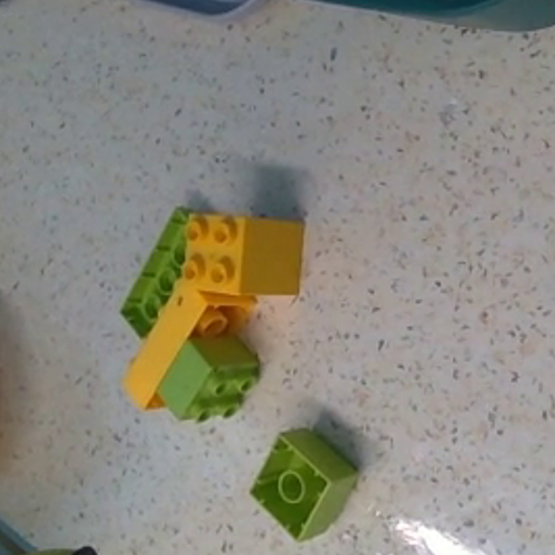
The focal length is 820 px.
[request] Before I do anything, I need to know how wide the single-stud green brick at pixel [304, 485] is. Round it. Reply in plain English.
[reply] Measured across, the single-stud green brick at pixel [304, 485] comes to 0.04 m.
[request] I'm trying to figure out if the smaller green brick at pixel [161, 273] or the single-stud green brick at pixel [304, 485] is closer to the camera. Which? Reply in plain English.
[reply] Of the smaller green brick at pixel [161, 273] and the single-stud green brick at pixel [304, 485], the one in front from the camera's view is the single-stud green brick.
